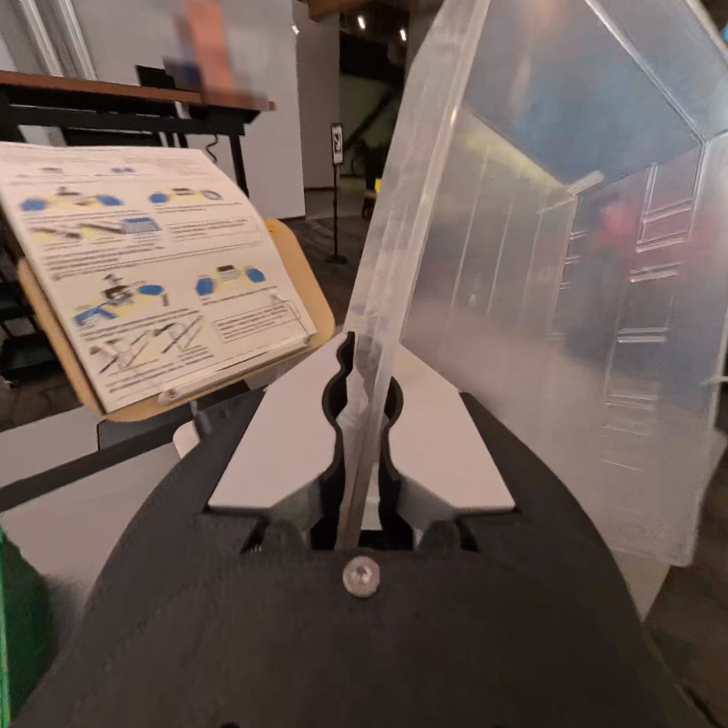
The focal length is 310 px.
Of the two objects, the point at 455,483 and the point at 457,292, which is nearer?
the point at 455,483

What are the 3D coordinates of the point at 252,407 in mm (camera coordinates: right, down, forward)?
(-32, 13, 89)

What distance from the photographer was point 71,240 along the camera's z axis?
0.361 metres

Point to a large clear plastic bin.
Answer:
(551,315)

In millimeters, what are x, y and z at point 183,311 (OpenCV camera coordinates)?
(-239, -70, 405)

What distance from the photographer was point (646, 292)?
20.7 cm

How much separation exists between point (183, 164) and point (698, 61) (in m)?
0.614

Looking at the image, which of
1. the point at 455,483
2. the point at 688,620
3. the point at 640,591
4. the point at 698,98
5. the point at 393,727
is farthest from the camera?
the point at 688,620

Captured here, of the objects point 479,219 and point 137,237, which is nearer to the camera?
point 479,219

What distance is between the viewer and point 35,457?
19.20 inches

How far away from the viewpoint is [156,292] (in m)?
0.393

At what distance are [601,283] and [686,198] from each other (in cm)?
6.6

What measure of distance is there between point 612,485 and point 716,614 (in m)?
1.308

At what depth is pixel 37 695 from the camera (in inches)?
1.61

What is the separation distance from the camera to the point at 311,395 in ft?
0.305

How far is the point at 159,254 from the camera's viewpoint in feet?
1.330

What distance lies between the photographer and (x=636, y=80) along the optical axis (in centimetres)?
19.5

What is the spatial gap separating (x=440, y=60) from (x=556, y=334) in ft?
0.624

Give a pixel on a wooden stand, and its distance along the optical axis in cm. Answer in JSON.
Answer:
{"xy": [305, 284], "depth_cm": 51.0}
